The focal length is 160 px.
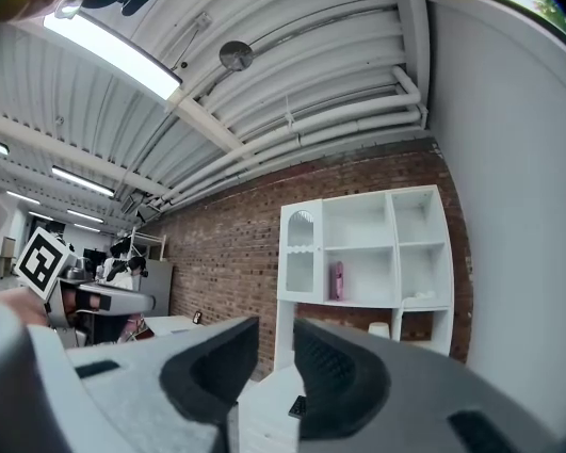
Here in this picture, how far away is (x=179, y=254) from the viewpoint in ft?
7.44

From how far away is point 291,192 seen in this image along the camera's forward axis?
5.139 ft

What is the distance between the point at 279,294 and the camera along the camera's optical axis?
3.190 ft

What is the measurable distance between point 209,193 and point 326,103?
1.89m

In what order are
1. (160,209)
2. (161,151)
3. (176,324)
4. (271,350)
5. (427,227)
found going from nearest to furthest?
(427,227)
(271,350)
(176,324)
(161,151)
(160,209)

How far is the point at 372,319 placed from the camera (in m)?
0.91

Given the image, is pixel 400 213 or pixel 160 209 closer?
pixel 400 213

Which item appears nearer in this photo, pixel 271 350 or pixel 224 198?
pixel 271 350

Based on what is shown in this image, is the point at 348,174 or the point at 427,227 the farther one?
the point at 348,174

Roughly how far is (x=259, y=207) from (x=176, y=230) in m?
1.83

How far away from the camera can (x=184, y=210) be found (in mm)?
2569

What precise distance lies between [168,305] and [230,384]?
9.476ft

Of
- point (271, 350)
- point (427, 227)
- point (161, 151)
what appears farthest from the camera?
point (161, 151)

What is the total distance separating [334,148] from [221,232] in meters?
1.55

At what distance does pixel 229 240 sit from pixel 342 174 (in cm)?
136.4

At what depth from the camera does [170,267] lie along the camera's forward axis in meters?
2.15

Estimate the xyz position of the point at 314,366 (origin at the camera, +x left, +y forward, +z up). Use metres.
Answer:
(-0.020, 0.076, -0.084)

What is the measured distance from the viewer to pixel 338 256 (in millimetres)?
1093

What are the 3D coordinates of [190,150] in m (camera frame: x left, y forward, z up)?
(1.195, 1.849, 1.007)

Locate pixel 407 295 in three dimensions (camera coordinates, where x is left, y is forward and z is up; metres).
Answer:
(-0.780, 0.800, -0.415)

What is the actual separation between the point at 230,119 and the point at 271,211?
1.06 m

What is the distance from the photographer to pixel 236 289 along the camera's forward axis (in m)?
1.54

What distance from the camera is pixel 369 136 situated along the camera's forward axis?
1195mm
